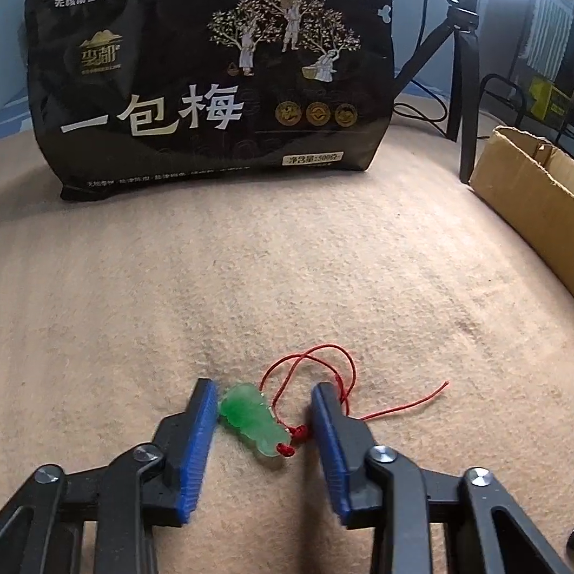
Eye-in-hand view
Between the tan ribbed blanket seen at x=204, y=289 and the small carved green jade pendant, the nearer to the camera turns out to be the small carved green jade pendant.
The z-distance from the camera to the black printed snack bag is 16 cm.
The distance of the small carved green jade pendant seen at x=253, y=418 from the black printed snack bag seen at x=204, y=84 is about 18 cm.
